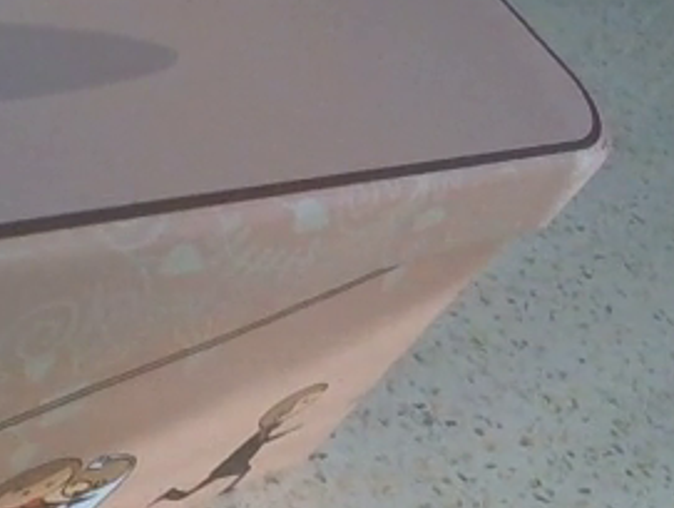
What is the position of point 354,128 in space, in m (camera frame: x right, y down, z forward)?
(0.002, -0.013, 0.109)

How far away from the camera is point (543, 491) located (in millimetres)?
217

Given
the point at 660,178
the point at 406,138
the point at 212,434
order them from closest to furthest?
1. the point at 406,138
2. the point at 212,434
3. the point at 660,178

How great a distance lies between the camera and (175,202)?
0.086m

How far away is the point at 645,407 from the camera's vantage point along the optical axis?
26.0cm

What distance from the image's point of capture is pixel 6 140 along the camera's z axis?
80mm

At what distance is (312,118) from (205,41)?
0.046 ft

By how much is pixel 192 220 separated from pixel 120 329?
0.58 inches

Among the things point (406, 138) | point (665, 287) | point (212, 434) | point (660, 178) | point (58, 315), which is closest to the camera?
point (58, 315)

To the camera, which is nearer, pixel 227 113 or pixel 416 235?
pixel 227 113

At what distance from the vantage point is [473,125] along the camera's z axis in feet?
0.404

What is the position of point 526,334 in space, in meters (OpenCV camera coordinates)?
(0.049, 0.021, 0.255)

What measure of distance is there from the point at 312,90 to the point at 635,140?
0.959 feet

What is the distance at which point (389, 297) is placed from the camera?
5.32 inches

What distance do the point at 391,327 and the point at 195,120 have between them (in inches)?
2.41

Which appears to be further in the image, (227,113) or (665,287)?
(665,287)

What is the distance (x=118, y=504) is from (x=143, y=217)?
7.0 cm

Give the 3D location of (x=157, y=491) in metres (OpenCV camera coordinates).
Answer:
(-0.028, 0.036, 0.145)

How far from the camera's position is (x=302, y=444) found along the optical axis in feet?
0.577

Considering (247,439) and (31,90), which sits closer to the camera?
(31,90)

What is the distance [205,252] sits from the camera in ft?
0.300

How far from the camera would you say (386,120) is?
0.373 ft

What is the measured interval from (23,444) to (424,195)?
0.052m
